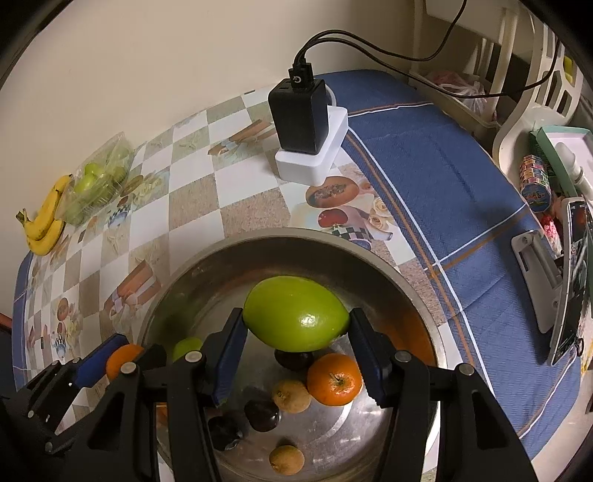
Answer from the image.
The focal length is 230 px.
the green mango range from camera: 10 cm
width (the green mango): 4 cm
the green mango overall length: 5 cm
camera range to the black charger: 16 cm
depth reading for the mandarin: 12 cm
